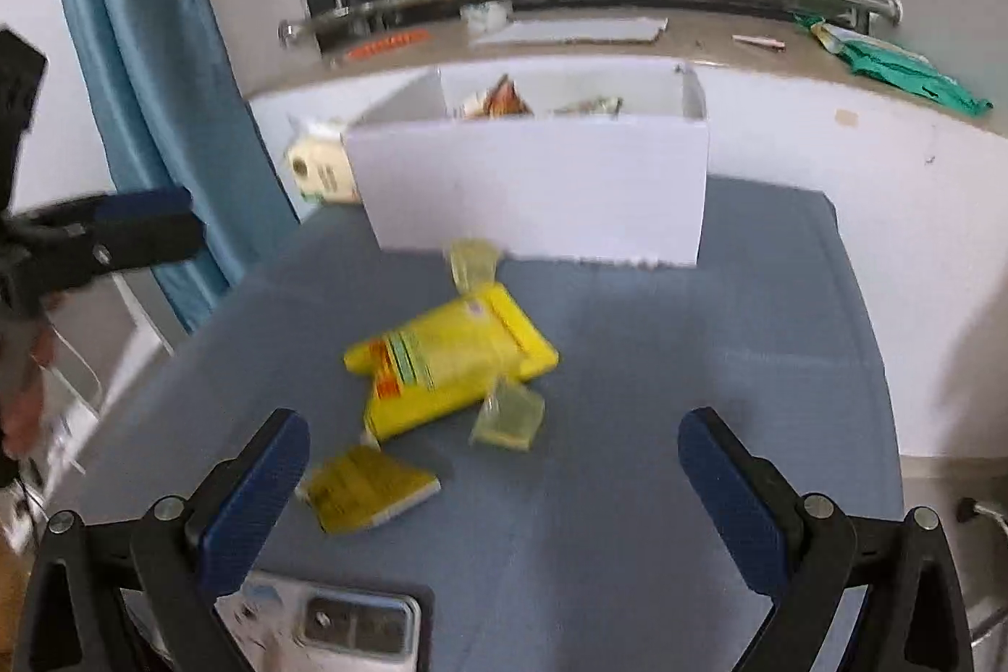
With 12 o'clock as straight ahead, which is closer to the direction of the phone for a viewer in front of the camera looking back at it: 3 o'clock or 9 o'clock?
3 o'clock

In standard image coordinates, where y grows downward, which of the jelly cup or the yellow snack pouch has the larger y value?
the yellow snack pouch

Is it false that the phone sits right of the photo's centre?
yes

